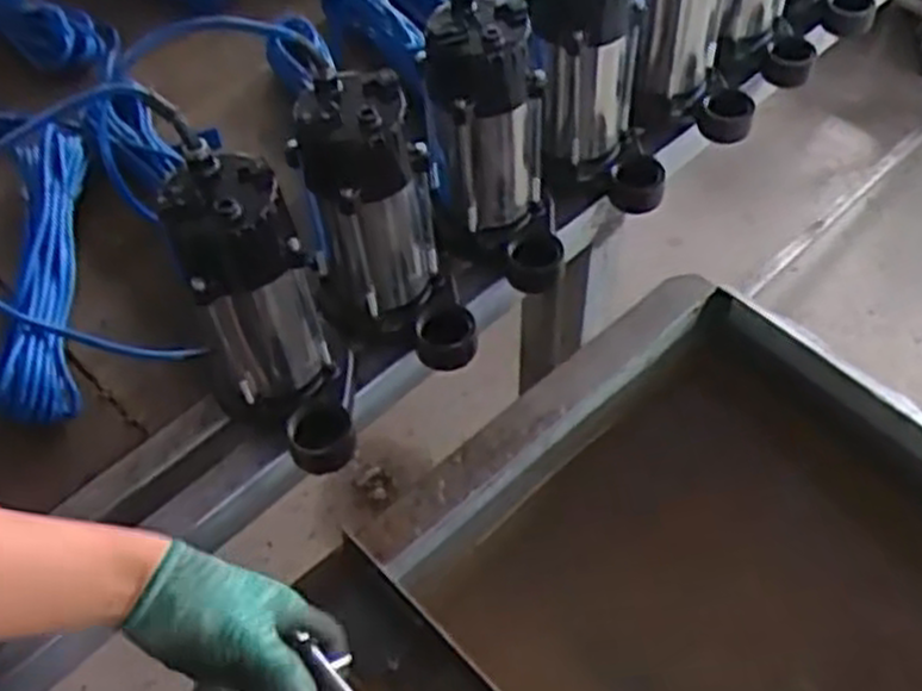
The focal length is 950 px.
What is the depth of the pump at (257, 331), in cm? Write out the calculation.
Endpoints: (192, 151), (322, 473)
Actual span ≈ 27.0 cm
Apparent span = √((322 − 192)² + (473 − 151)²) = 347 px
Depth = focal length × actual span / apparent span = 950 × 27.0 / 347 = 73.9 cm
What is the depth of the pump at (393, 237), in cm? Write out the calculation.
Endpoints: (341, 72), (426, 367)
Actual span ≈ 25.9 cm
Apparent span = √((426 − 341)² + (367 − 72)²) = 307 px
Depth = focal length × actual span / apparent span = 950 × 25.9 / 307 = 80.1 cm
